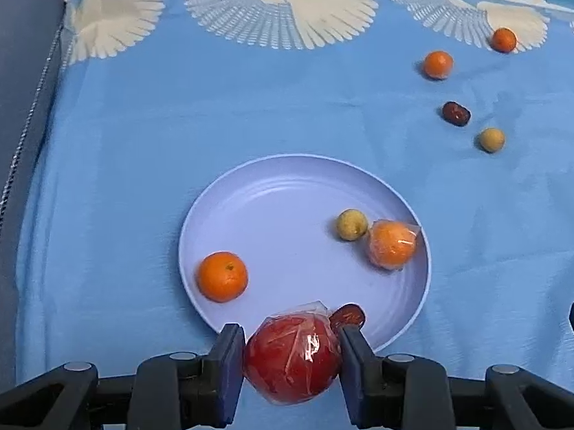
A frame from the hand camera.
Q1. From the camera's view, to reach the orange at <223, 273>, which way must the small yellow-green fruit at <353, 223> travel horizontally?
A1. Left.

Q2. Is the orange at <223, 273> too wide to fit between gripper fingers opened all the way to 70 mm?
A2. No.

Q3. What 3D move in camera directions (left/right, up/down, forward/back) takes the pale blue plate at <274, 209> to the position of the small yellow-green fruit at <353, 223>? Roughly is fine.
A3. 65 mm to the right, 12 mm down, 23 mm back.

